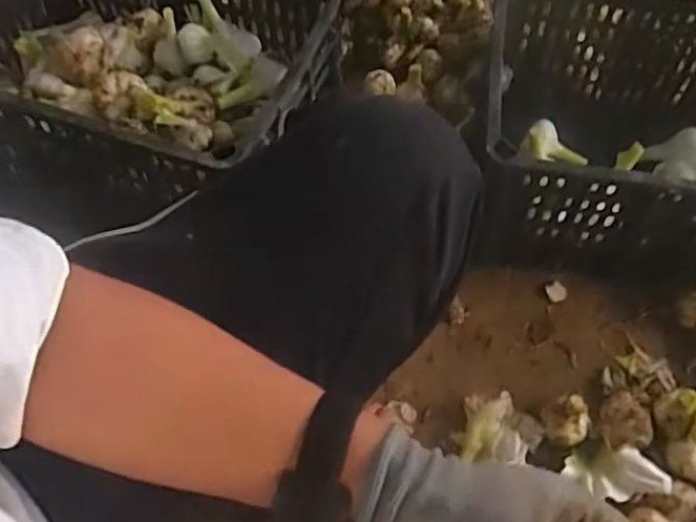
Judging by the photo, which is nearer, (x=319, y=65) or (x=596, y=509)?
(x=596, y=509)

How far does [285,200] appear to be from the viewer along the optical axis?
1.274 feet

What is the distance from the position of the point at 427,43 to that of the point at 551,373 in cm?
57.1

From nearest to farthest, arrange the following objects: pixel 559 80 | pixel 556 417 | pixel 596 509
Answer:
pixel 596 509, pixel 556 417, pixel 559 80

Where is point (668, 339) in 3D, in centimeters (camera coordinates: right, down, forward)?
(40.3, 10.0, 78.8)

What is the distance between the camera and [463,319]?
2.646 ft

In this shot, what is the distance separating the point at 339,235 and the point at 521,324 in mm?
486

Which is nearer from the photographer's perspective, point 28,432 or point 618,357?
point 28,432

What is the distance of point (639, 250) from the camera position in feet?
2.577

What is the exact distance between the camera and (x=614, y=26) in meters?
0.827

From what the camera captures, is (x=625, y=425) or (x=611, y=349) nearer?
(x=625, y=425)

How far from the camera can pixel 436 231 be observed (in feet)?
1.291

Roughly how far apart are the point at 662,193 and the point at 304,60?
0.416 m

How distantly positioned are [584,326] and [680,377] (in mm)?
128

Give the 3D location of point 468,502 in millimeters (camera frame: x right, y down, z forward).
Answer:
(56, 110, 301)

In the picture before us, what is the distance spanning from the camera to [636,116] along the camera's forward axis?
973mm

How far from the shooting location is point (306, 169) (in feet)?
1.280

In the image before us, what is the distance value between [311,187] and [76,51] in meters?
0.606

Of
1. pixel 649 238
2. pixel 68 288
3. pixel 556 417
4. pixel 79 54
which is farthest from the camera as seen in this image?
pixel 79 54

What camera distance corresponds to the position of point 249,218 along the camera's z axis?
1.277 ft

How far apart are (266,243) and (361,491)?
15.1cm

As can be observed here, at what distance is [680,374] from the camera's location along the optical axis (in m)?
0.761

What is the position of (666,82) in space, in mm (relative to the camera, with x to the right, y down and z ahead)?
(467, -262, 900)
